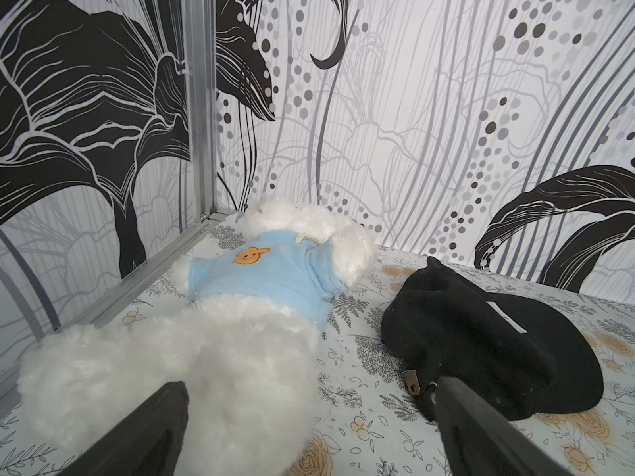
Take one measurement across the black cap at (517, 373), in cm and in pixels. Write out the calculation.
True size: about 22.2 cm
Endpoints: (383, 318), (594, 405)
Size in pixels = sqrt((594 - 383)^2 + (405 - 318)^2) = 228 px
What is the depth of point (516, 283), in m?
0.444
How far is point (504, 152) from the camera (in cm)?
42.2
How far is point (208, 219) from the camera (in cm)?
54.8
